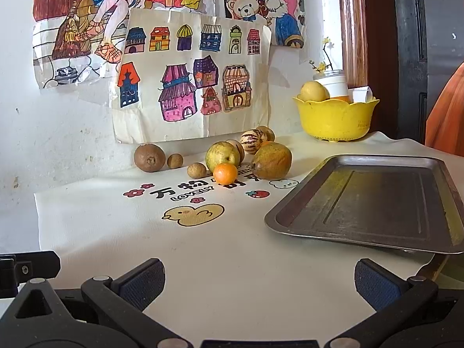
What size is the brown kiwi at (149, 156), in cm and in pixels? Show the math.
True size ≈ 4.9 cm
Edges: (149, 143), (149, 172)
Size in the image = 172 - 143 = 29 px
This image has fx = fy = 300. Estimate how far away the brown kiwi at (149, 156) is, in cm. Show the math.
Depth = focal length × true size / size in the image = 300 × 4.9 / 29 = 50.7 cm
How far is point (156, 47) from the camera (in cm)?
48.0
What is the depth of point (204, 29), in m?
0.529
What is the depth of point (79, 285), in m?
0.201
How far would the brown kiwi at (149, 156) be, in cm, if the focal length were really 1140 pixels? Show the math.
Depth = focal length × true size / size in the image = 1140 × 4.9 / 29 = 192.6 cm
